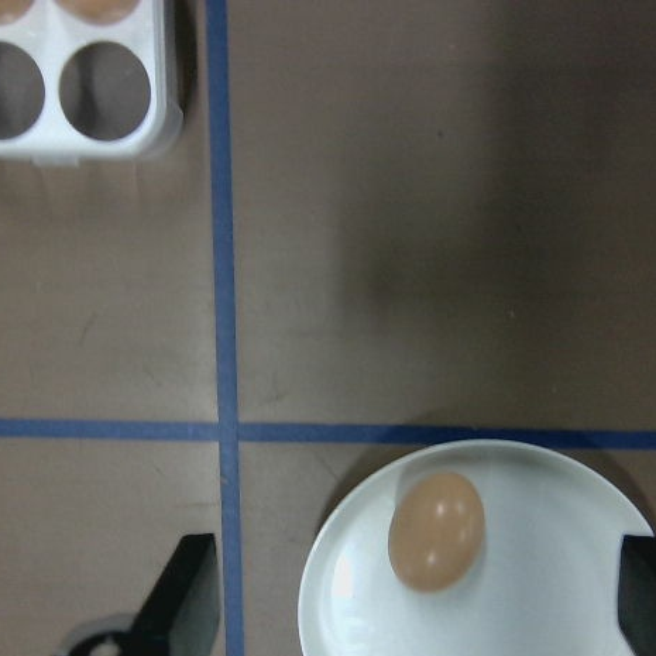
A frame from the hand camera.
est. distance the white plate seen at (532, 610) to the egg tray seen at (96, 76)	13.3 inches.
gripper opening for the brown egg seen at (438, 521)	1.8 inches.
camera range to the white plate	13.3 inches.
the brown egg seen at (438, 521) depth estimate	12.3 inches.
